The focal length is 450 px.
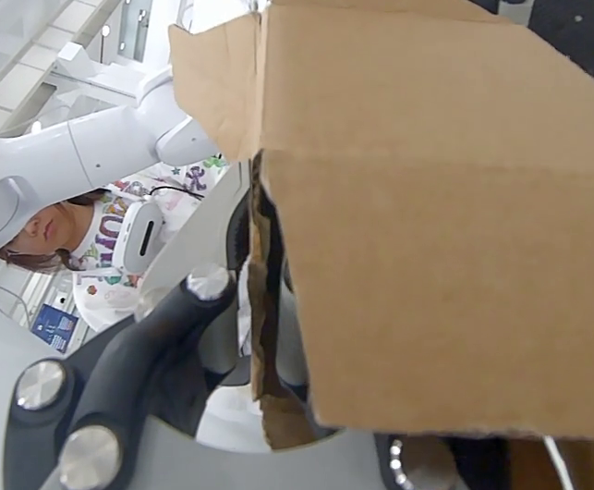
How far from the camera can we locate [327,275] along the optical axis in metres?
0.059

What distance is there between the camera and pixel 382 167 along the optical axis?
0.066 metres

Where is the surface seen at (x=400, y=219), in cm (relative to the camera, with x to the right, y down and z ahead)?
(1.4, -0.4, 6.3)

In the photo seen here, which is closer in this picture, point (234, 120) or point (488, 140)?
point (488, 140)

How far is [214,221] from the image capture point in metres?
0.102

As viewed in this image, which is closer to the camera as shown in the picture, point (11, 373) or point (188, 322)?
point (188, 322)

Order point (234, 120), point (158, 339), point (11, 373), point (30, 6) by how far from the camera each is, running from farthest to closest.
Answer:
point (30, 6) > point (11, 373) > point (234, 120) > point (158, 339)

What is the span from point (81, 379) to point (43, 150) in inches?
19.18

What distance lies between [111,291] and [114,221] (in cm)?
14.5

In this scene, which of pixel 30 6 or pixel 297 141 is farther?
pixel 30 6

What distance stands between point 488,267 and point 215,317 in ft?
0.157

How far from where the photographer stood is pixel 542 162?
6.9cm

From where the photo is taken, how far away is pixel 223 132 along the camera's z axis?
14.8cm

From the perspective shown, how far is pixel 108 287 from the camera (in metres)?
0.931

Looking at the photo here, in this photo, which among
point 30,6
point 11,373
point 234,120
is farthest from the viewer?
point 30,6

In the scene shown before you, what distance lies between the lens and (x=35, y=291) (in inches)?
190.59

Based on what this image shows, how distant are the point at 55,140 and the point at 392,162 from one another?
51.7cm

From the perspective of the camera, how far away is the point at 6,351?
0.398m

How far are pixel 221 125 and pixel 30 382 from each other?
3.88 inches

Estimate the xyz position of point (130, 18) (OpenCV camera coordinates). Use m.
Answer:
(-2.244, -3.000, 5.325)

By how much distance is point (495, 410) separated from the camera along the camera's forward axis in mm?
55

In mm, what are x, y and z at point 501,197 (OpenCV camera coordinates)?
(30, -7, 65)
